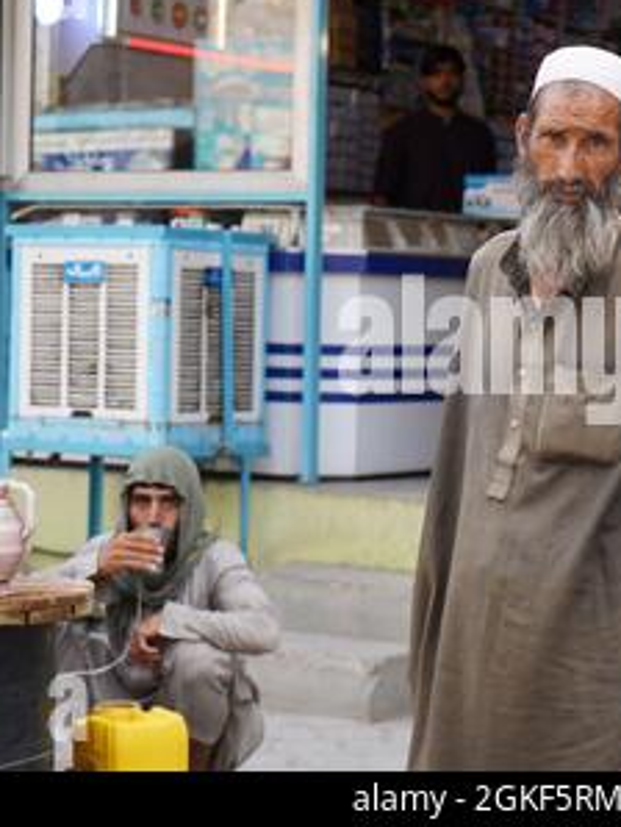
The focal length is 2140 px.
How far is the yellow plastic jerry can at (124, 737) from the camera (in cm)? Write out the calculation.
Opposite edges: (75, 738), (189, 740)
Actual size ≈ 25.0 cm
Size in the image = √((189 − 75)² + (740 − 738)²) = 114 px
Distance = focal length × actual size / size in the image = 2140 × 25.0 / 114 = 469.3 cm
